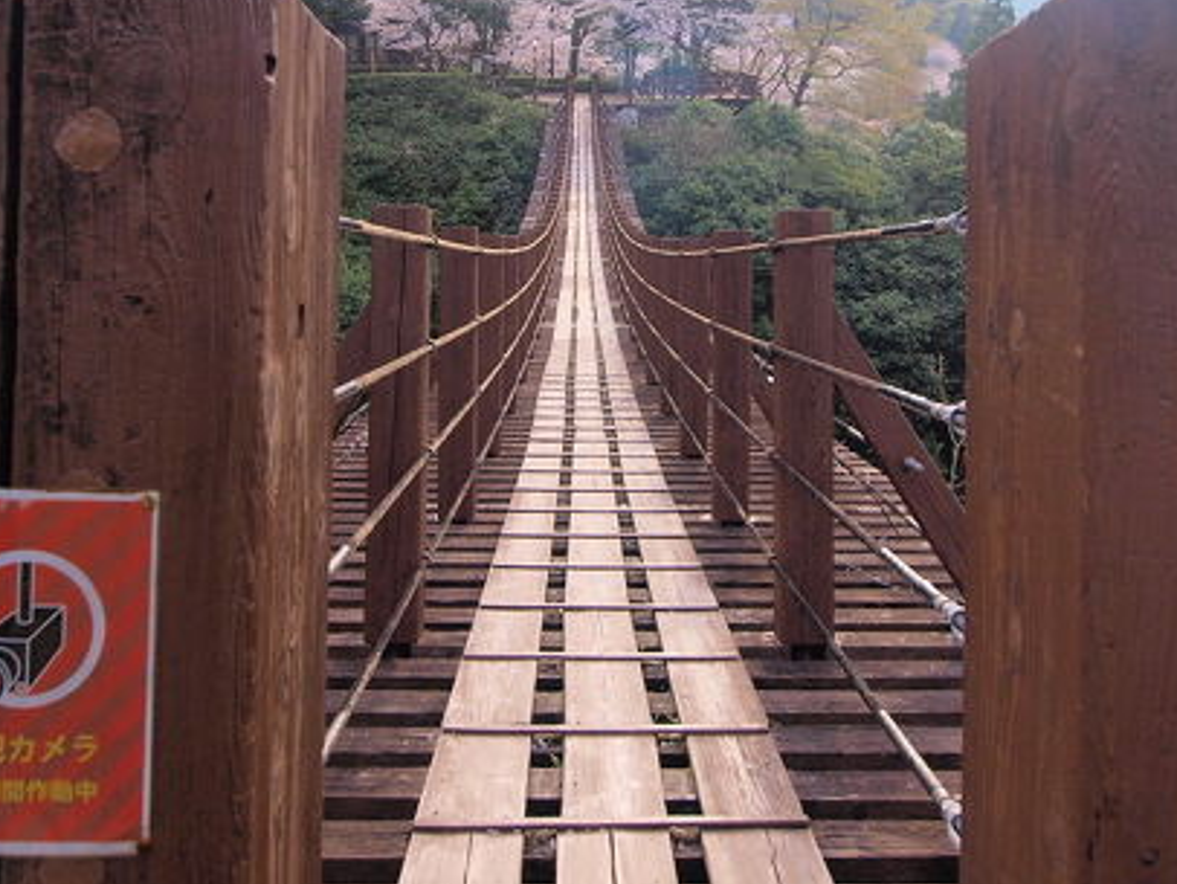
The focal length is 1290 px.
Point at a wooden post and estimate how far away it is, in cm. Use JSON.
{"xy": [804, 424], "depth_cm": 299.3}
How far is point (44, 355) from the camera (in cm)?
131.1
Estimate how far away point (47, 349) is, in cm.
131.0
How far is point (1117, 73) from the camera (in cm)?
130.6
